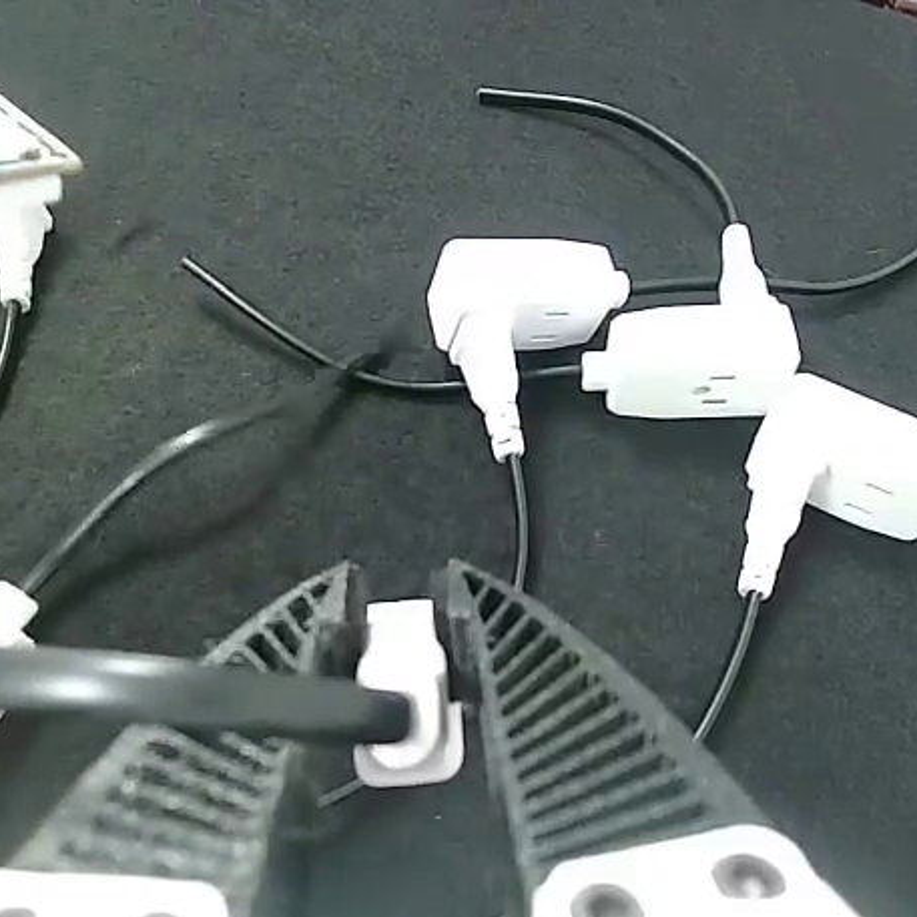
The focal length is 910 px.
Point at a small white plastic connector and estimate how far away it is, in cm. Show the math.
Pixel: (687, 360)
Edges: (627, 415), (773, 298)
Size in the image = √((773 − 627)² + (415 − 298)²) = 187 px
True size ≈ 5.0 cm
Depth = focal length × true size ÷ size in the image = 910 × 5.0 ÷ 187 = 24.3 cm
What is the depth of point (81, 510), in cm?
23.7
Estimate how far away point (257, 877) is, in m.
0.079
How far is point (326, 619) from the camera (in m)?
0.116
